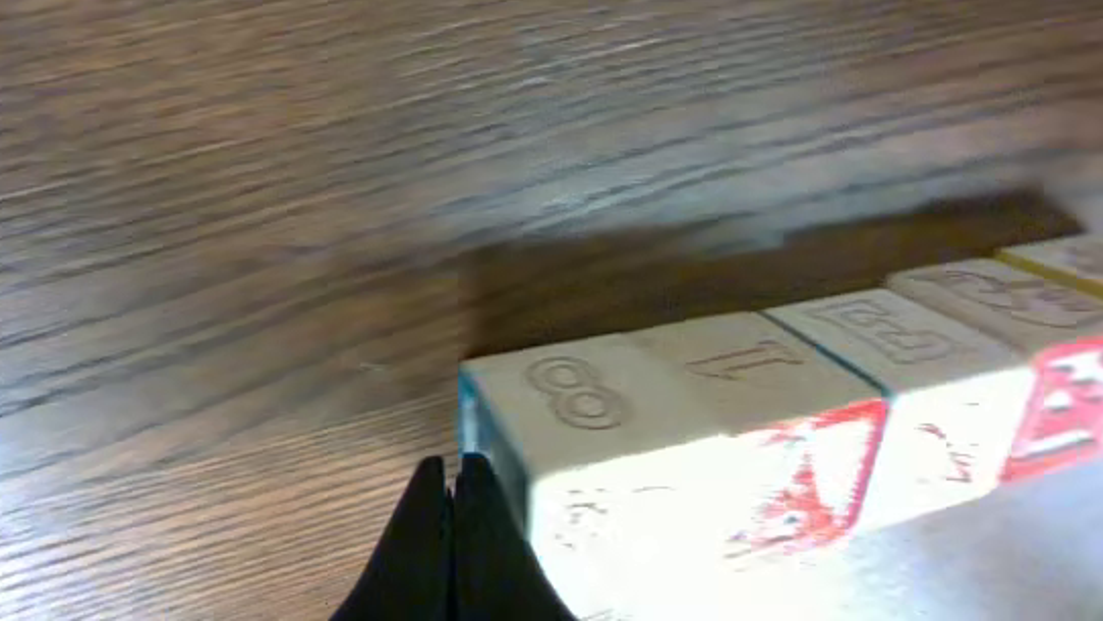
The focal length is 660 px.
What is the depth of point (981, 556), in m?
0.196
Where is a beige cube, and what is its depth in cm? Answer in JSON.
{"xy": [953, 377], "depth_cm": 10.4}
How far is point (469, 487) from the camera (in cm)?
8.1
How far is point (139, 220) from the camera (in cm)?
8.8
